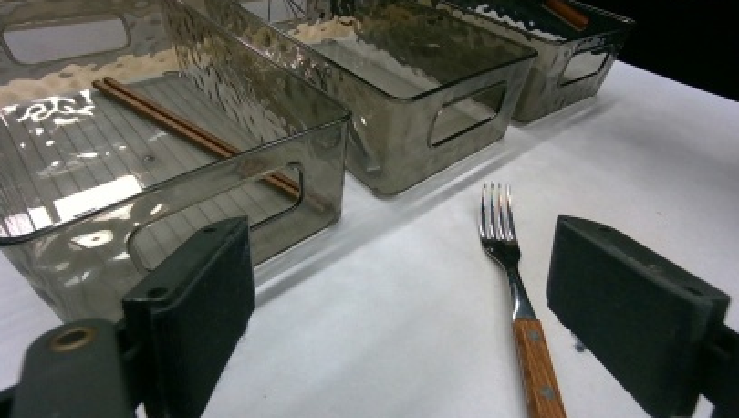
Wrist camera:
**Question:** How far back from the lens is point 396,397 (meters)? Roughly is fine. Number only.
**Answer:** 0.18

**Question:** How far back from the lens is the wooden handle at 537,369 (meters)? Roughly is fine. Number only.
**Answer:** 0.18

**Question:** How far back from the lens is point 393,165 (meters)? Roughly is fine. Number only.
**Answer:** 0.26

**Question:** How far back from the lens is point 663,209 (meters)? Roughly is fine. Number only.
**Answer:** 0.30

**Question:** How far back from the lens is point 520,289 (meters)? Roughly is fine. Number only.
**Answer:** 0.22

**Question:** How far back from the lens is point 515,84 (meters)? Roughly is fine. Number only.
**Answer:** 0.30

